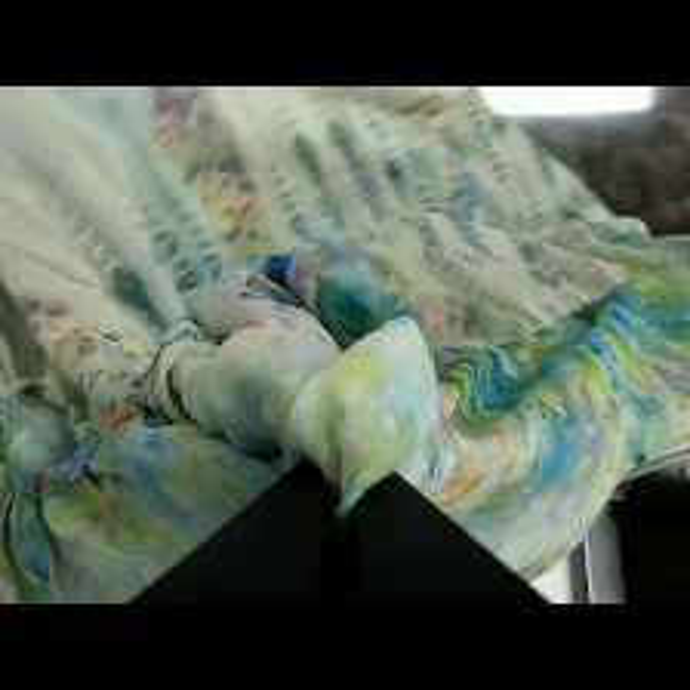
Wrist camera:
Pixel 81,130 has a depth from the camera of 45.0 centimeters.
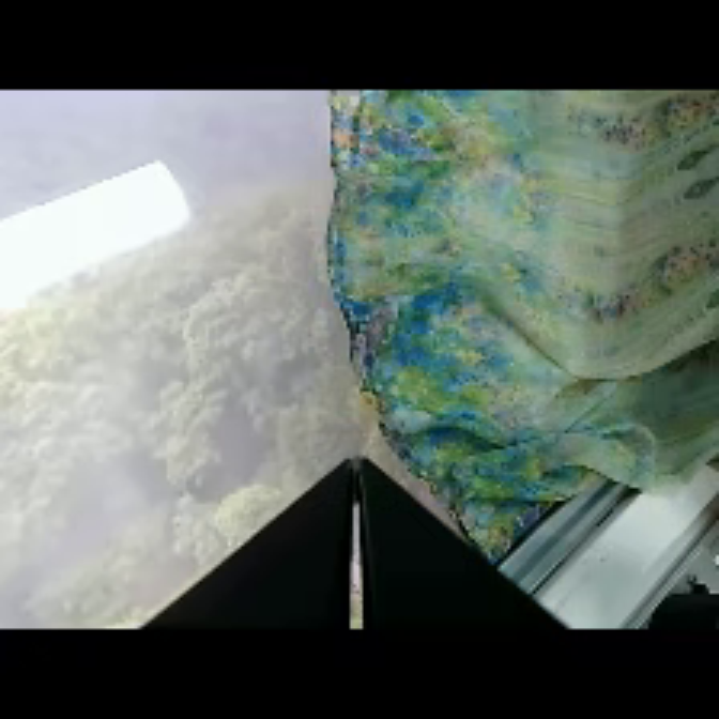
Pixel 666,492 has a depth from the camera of 75.8 centimeters.
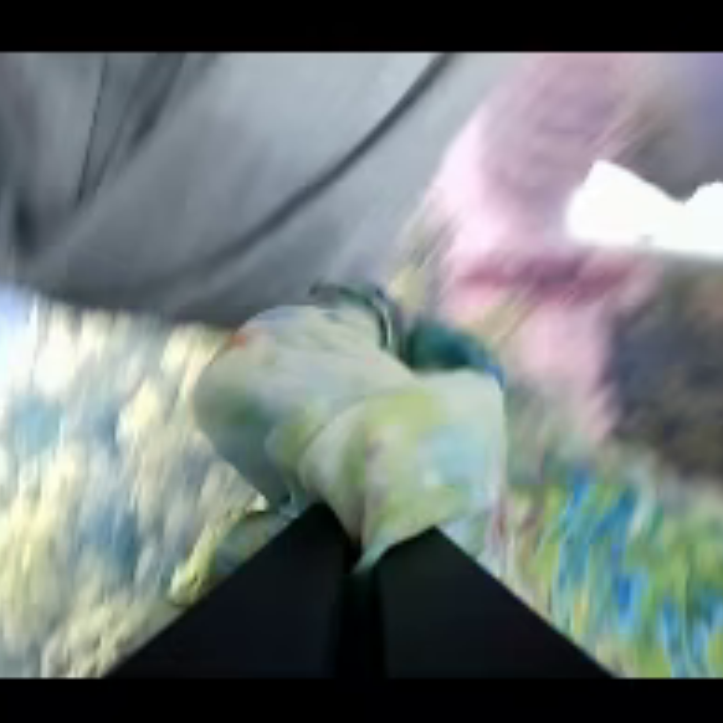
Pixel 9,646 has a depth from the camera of 32.0 centimeters.
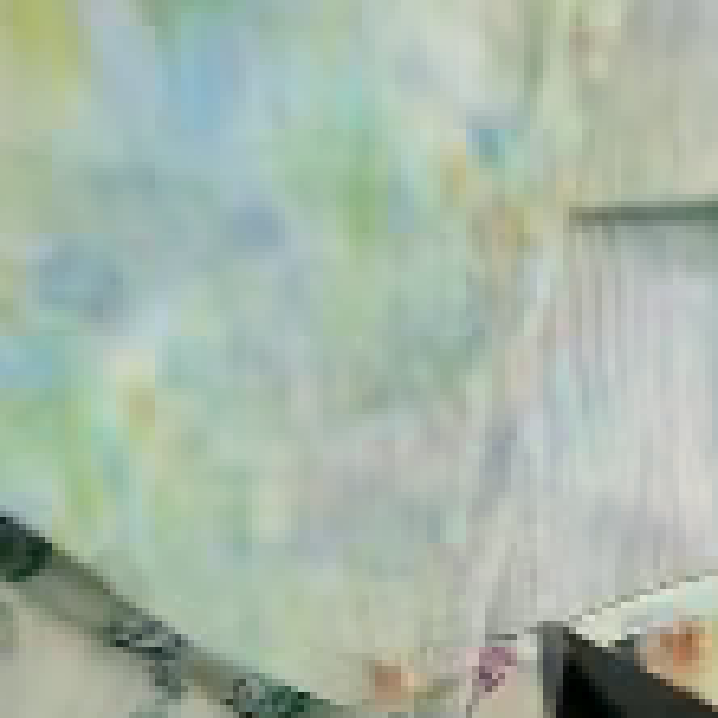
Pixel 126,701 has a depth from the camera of 24.0 centimeters.
